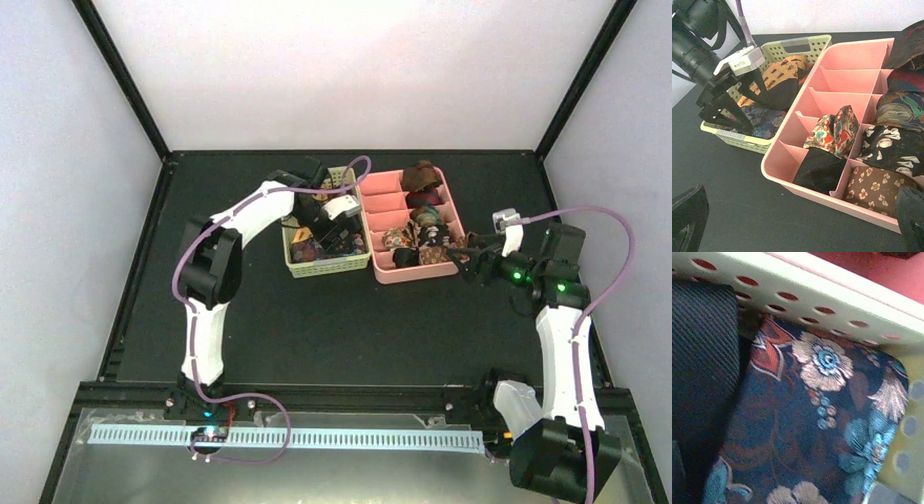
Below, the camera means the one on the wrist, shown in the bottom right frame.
> Is the pointing axis of your fingers within 40 mm of the pale green basket seen at (787, 274)? Answer yes or no.
no
> Robot, how far forward along the tool axis is the pale green basket seen at (787, 274) from your fingertips?
21 mm
